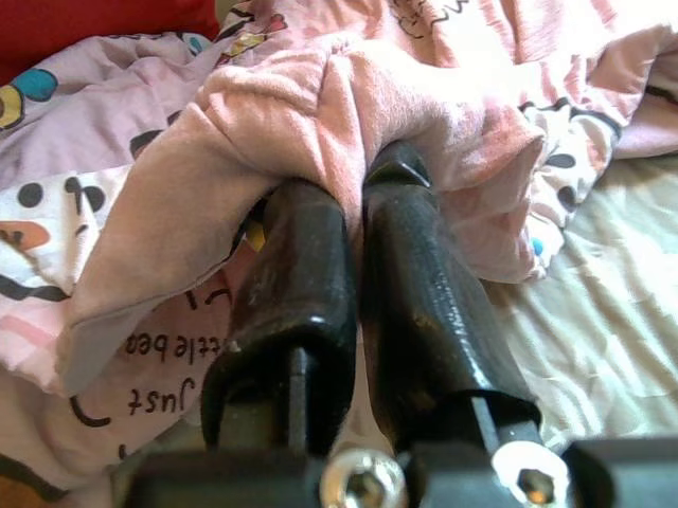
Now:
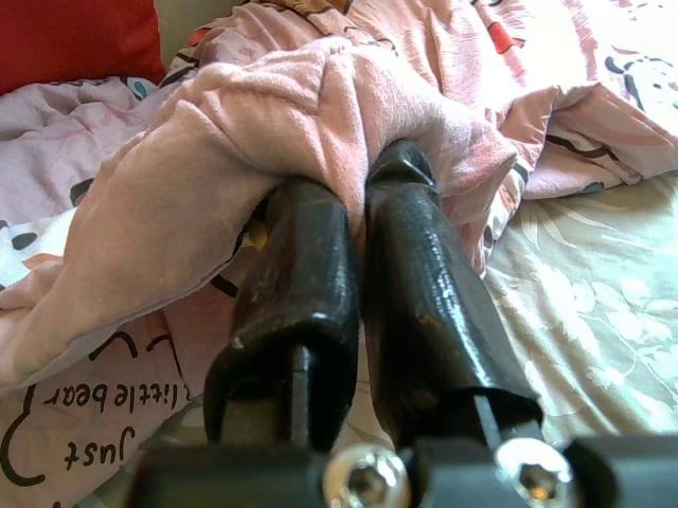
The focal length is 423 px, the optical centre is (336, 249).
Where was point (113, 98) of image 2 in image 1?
[169, 53]
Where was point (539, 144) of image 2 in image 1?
[638, 94]
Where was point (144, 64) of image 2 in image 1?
[199, 19]
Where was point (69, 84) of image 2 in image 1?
[127, 37]
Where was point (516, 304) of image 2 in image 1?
[598, 273]
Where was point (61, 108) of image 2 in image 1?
[120, 62]
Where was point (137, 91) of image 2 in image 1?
[192, 46]
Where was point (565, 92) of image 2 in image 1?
[674, 32]
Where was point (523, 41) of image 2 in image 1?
out of view
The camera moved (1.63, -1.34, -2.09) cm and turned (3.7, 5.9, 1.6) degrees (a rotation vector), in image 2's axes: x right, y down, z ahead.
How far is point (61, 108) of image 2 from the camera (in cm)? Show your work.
Same point in image 1: (120, 62)
Lens distortion: small
Without the rotation = (120, 62) rotated by (-3.7, -5.9, -1.6) degrees = (63, 90)
Disparity in y = 90 - 108 = -18 px
Pixels from centre = 90 - 249 = -159 px
Depth = (focal length * move down - pixels from centre * move ahead) / disparity = (423 * (-1.34) - (-159) * (-2.09)) / (-18) = (-566.82 - 332.31) / (-18) = -899.13 / (-18) = 50.0 cm
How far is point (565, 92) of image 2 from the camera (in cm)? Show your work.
Same point in image 1: (674, 32)
Lens distortion: small
Without the rotation = (674, 32) rotated by (-3.7, -5.9, -1.6) degrees = (594, 71)
Disparity in x = 594 - 565 = 29 px
Pixels from centre = 594 - 336 = 258 px
Depth = (focal length * move right - pixels from centre * move ahead) / disparity = (423 * 1.63 - 258 * (-2.09)) / 29 = (689.49 - (-539.22)) / 29 = 1228.71 / 29 = 42.4 cm
